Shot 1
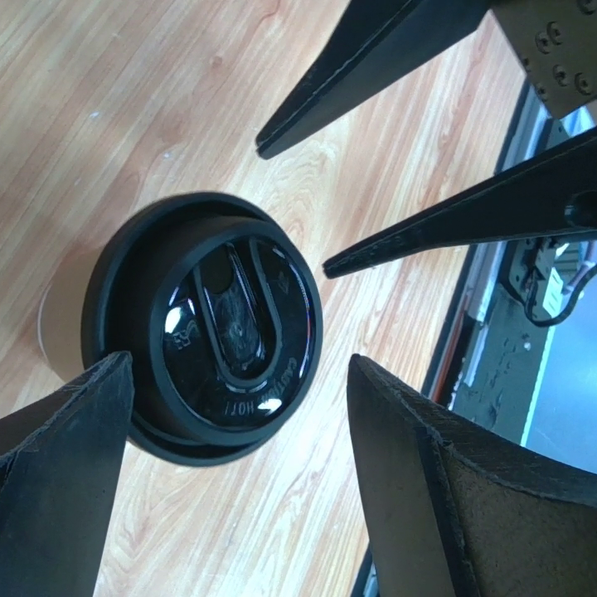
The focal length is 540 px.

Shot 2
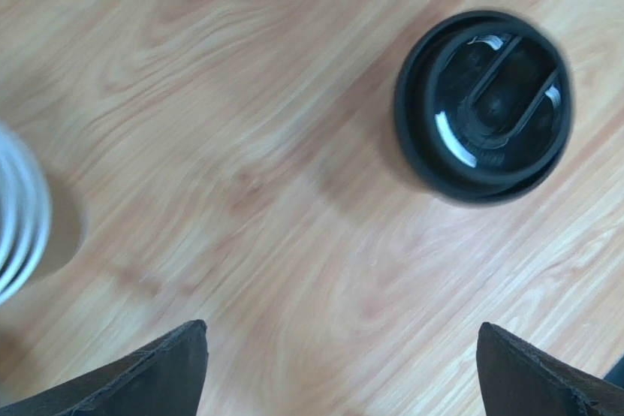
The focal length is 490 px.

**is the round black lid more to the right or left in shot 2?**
right

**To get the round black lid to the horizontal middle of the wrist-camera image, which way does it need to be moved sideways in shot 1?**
right

